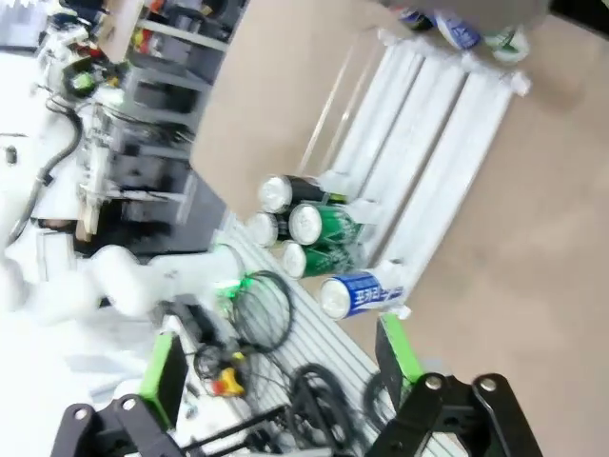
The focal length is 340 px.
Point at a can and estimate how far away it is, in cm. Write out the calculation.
Pixel: (316, 224)
Opposite edges: (326, 206), (326, 244)
Span in pixels = 244 - 206 = 38 px
True span ≈ 5.0 cm
Depth = focal length * true span / span in pixels = 340 * 5.0 / 38 = 44.7 cm
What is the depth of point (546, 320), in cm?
35.2
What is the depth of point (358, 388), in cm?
73.2
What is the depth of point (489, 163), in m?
0.404
